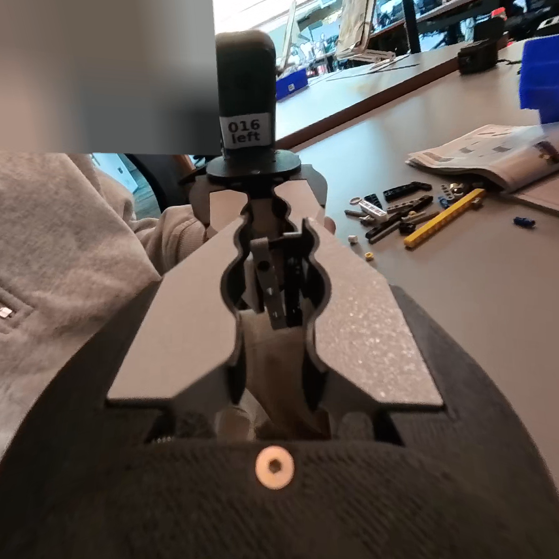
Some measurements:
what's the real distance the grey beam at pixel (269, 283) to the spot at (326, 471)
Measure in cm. approximately 10.2 cm
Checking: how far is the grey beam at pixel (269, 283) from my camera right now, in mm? approximately 150 mm
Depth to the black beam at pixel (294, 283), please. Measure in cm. approximately 15.3 cm
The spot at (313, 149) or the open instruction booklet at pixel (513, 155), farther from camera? the spot at (313, 149)
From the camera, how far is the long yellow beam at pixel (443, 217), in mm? approximately 295 mm
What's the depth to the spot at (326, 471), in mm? approximately 53 mm
